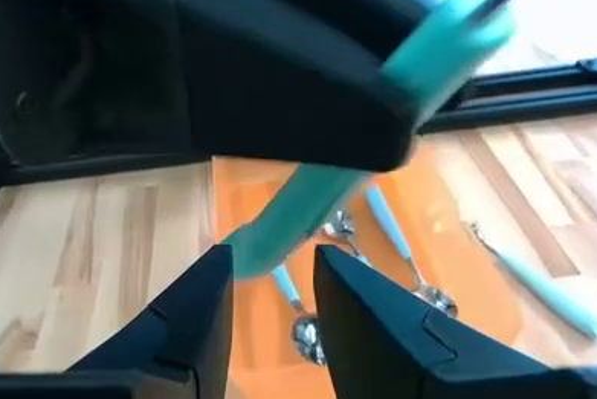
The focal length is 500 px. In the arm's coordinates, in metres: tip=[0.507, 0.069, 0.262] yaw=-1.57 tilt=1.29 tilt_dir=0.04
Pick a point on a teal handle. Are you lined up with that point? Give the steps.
Teal handle: pixel (577, 317)
Going straight down, the gripper lands at: (286, 272)
Offset right in the image ≈ 0.204 m
Offset up in the image ≈ 0.154 m, ignoring height (the point only appears below the landing spot because of the viewpoint)
Image right, in the arm's axes = (cos(yaw), sin(yaw)) = (cos(-1.57), sin(-1.57)) = (0.001, -1.000)
Image up, in the arm's axes = (-sin(yaw), cos(yaw)) = (1.000, 0.001)
Move = offset right × image right + offset up × image up = 0.204 × (0.001, -1.000) + 0.154 × (1.000, 0.001) = (0.154, -0.204) m
Goal = tip + move = (0.507, 0.069) + (0.154, -0.204) = (0.661, -0.135) m
Distance to move = √(0.154² + (-0.204)²) = 0.256 m
Lined up (within 0.02 m)? 0.256 ≥ 0.02, so no
